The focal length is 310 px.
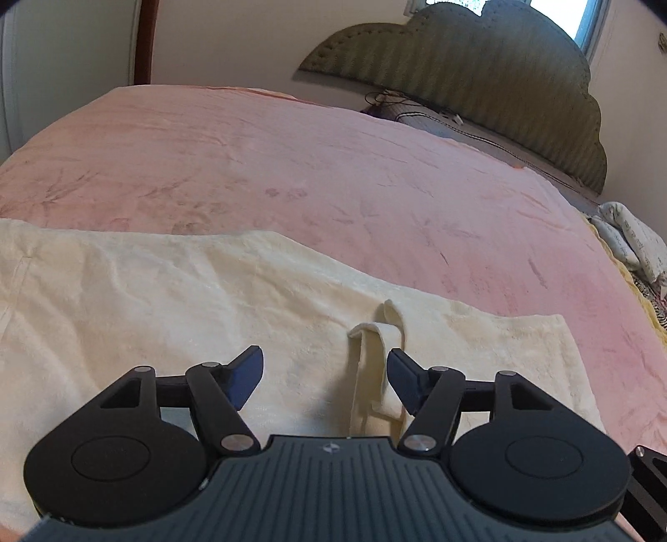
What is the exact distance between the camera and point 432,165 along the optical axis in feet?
1.717

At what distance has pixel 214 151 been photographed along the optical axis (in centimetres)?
35.7

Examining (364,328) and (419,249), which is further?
(419,249)

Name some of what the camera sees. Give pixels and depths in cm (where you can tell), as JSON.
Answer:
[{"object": "tie", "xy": [378, 367]}, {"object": "bed", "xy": [292, 159], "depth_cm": 39.1}, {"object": "green headboard", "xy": [480, 83], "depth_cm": 116.5}, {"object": "pants", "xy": [174, 299], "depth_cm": 18.8}]

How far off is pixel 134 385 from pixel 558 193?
1039 mm

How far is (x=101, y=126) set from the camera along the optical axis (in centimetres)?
34.2

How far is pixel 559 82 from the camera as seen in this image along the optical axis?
3.565ft

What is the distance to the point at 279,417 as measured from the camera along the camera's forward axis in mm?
168

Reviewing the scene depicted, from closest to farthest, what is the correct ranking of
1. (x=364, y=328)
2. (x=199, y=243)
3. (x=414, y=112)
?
(x=364, y=328) < (x=199, y=243) < (x=414, y=112)

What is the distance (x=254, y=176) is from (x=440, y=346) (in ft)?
0.876

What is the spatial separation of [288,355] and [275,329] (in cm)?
2.1

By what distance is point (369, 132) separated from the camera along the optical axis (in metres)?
0.557

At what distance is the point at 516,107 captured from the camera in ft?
4.051

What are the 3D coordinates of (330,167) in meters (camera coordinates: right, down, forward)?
(0.000, -0.151, 0.401)

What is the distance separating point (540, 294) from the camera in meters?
0.335

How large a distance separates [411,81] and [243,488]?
1.536 metres

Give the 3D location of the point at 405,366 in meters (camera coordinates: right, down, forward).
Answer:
(0.031, 0.036, 0.124)

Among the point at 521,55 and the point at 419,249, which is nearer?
the point at 419,249
